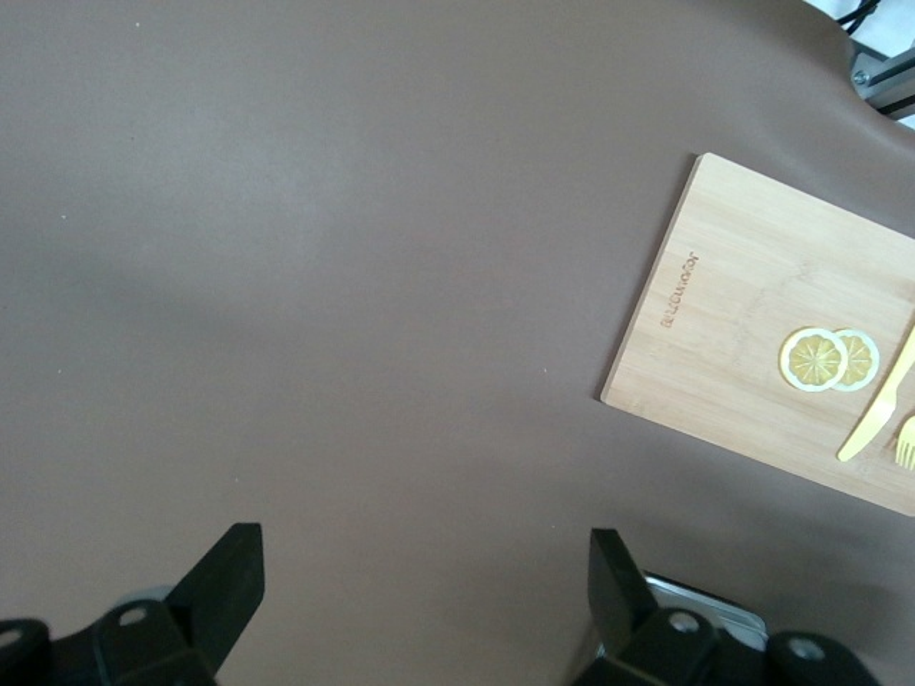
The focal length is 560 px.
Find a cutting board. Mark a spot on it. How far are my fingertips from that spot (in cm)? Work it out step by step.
Where the fingertips would meet: pixel (427, 558), depth ≈ 16.4 cm
Cutting board: pixel (761, 260), depth ≈ 50.0 cm
Ahead = object depth - fingertip depth = 50.0 - 16.4 = 33.6 cm
Right of the fingertips ≈ 28.2 cm
Down from the fingertips ≈ -14.3 cm
Distance = √(ahead² + right² + down²) = √(33.6² + 28.2² + (-14.3)²) = 46.1 cm
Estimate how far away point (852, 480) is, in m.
0.530
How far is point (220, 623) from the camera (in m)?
0.124
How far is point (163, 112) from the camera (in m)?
0.475
